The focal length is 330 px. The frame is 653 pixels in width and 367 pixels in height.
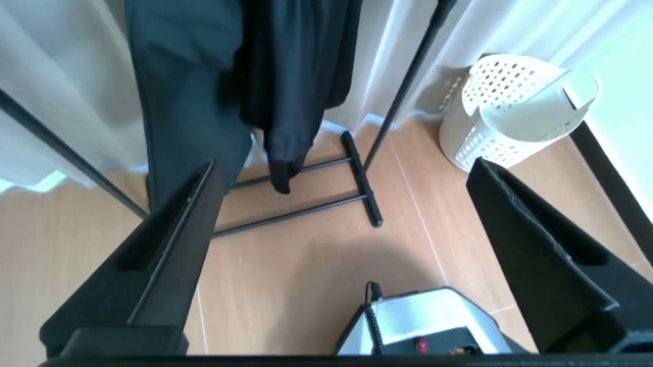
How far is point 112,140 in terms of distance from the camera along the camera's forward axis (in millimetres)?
1084

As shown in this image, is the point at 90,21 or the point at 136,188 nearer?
the point at 90,21

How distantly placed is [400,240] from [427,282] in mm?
174

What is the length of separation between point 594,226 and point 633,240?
15.5 centimetres

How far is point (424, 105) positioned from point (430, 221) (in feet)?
1.49

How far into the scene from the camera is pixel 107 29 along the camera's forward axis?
27.66 inches

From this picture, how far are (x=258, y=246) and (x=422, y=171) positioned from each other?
0.71 meters

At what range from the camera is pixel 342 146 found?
4.486 feet

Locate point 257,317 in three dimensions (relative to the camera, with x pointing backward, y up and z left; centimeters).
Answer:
(-105.1, -42.6, 20.7)

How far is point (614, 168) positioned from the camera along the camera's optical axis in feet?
4.56

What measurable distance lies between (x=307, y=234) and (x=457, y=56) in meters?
0.77

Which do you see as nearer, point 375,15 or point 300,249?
point 375,15

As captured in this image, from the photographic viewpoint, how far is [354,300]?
111.4 centimetres

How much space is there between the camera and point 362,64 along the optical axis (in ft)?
3.23

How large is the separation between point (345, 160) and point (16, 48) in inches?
38.92

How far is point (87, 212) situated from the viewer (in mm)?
1166

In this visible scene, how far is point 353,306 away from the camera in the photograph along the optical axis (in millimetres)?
1104

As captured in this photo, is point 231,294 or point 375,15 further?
point 231,294

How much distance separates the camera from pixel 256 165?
4.260ft

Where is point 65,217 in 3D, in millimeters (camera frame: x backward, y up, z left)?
(-1150, -120, 898)

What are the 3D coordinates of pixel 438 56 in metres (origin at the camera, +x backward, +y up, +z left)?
(-1.048, 0.403, -0.365)
